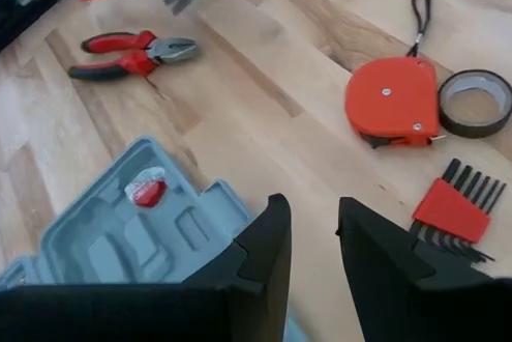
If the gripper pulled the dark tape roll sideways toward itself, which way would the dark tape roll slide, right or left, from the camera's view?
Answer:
Left.
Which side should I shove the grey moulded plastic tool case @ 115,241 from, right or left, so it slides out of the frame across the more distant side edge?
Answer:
Left.
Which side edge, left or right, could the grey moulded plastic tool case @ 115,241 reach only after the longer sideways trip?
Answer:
Right.
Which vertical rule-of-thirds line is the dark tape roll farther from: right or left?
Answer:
Left.
